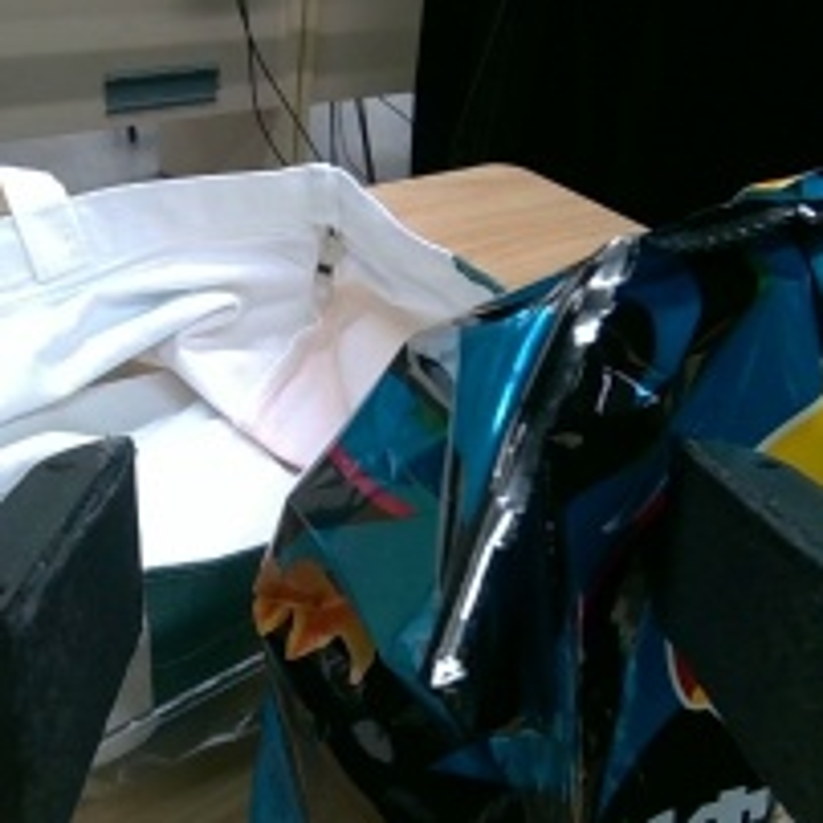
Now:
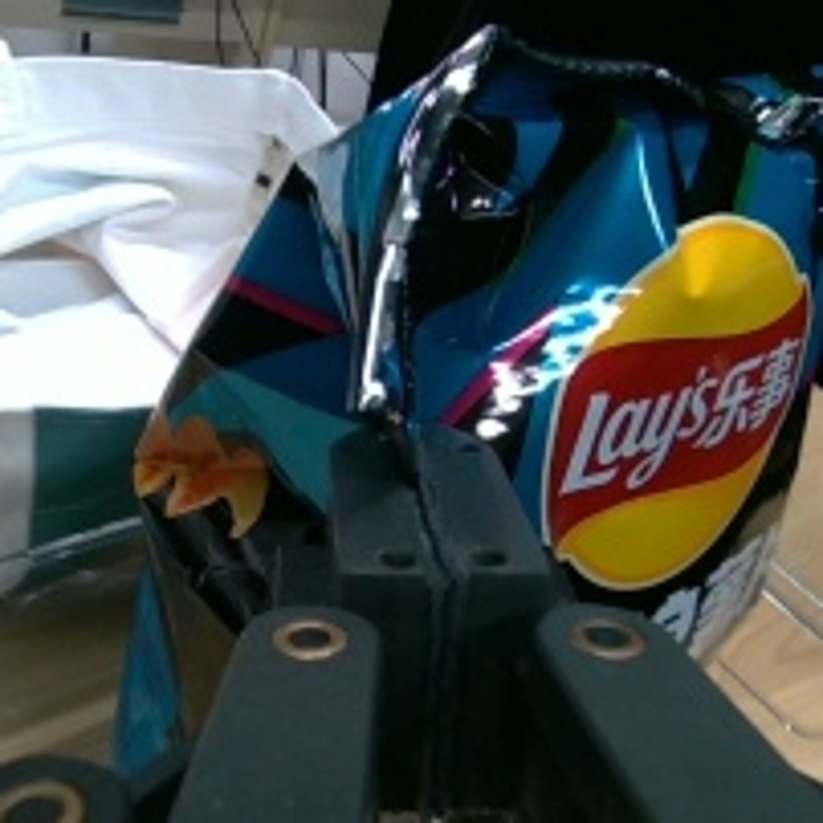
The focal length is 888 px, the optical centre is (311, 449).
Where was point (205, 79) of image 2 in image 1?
[254, 183]
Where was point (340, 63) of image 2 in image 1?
[377, 107]
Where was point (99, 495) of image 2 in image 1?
[215, 638]
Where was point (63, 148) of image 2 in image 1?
[127, 272]
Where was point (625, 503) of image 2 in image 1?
hidden
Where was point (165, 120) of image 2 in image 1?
[220, 228]
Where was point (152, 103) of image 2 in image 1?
[206, 215]
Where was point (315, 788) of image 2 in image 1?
on the gripper
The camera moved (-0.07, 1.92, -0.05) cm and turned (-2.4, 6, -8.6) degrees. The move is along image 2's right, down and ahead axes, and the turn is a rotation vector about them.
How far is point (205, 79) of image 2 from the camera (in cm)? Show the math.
Same point in image 1: (254, 183)
Lens distortion: small
With the camera's turn undone = (254, 183) rotated by (2.4, -6, 8.6) degrees = (203, 126)
Disparity in y = 126 - 79 = 47 px
Pixels from centre = 126 - 449 = -323 px
Depth = (focal length * move down - pixels from centre * move ahead) / disparity = (888 * 1.92 - (-323) * (-0.05)) / 47 = (1704.96 - 16.15) / 47 = 1688.81 / 47 = 35.9 cm
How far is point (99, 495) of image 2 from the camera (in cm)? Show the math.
Same point in image 1: (215, 638)
Lens distortion: small
With the camera's turn undone = (215, 638) rotated by (2.4, -6, 8.6) degrees = (96, 579)
Disparity in y = 579 - 495 = 84 px
Pixels from centre = 579 - 449 = 130 px
Depth = (focal length * move down - pixels from centre * move ahead) / disparity = (888 * 1.92 - 130 * (-0.05)) / 84 = (1704.96 - (-6.5)) / 84 = 1711.46 / 84 = 20.4 cm
